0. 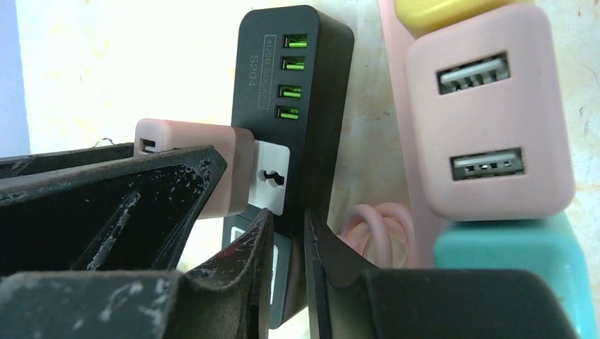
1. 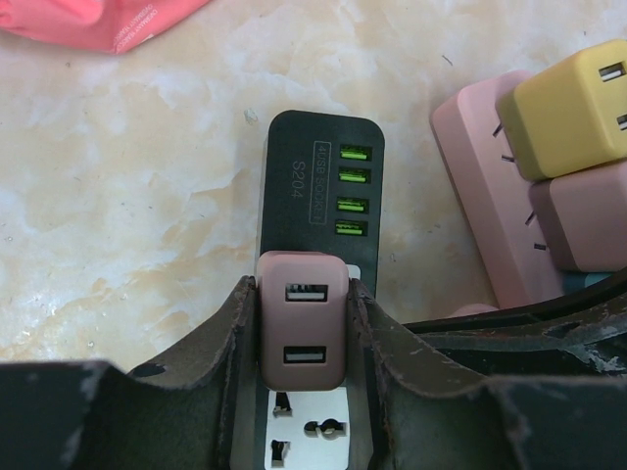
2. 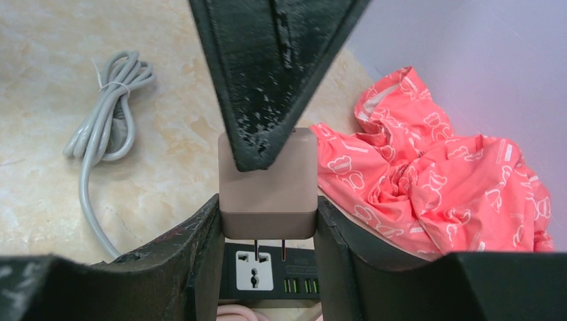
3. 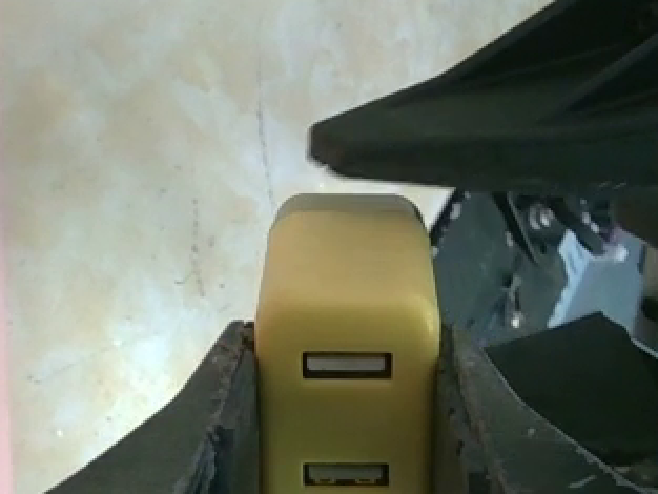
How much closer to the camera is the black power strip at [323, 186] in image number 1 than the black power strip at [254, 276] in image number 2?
9.3 centimetres
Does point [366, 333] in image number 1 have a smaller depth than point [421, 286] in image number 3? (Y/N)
Y
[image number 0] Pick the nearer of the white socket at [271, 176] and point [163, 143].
Point [163, 143]
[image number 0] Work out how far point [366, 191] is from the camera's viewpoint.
Approximately 15.3 centimetres
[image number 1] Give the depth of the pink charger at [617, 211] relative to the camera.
Approximately 14.7 centimetres
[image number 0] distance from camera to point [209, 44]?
Approximately 20.9 centimetres
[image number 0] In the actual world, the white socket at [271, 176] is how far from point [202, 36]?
Approximately 13.0 centimetres
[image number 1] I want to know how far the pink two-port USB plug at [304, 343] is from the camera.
Approximately 12.3 centimetres
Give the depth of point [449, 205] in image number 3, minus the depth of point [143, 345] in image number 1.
23.2 centimetres
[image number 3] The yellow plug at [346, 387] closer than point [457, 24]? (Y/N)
Y
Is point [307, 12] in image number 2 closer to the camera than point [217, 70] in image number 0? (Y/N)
Y
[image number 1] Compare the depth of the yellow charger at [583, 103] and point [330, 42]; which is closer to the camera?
The yellow charger at [583, 103]
